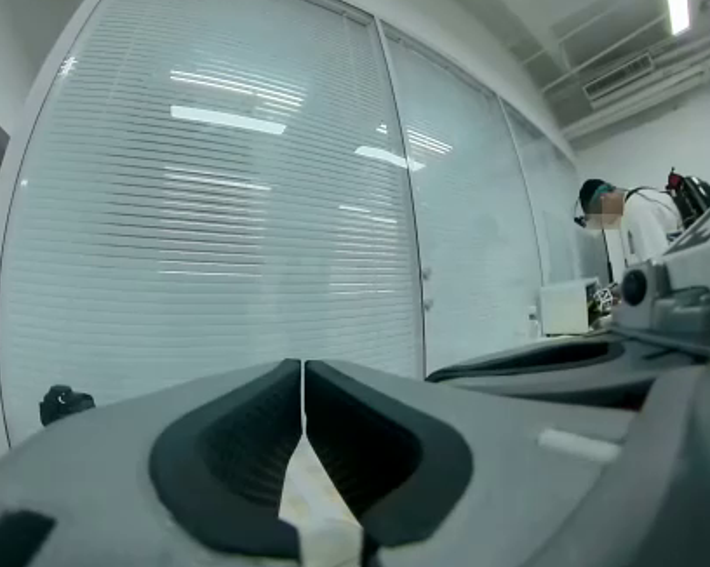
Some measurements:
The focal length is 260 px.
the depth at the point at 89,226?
Depth: 14.4 inches.

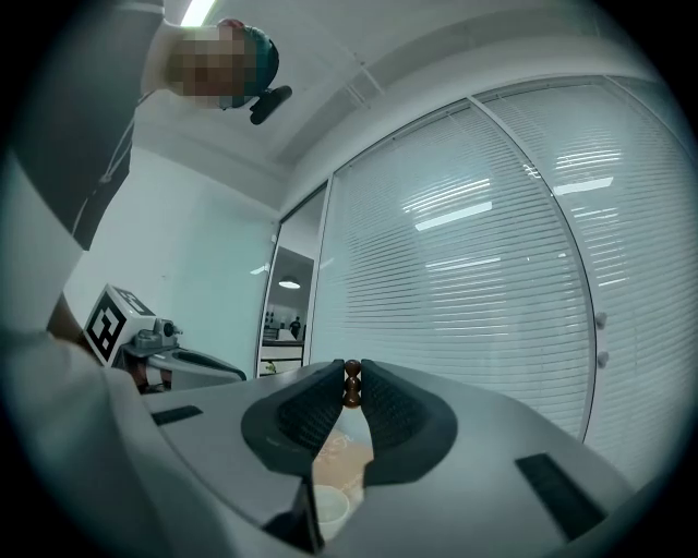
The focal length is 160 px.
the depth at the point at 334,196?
Depth: 44.3 inches.

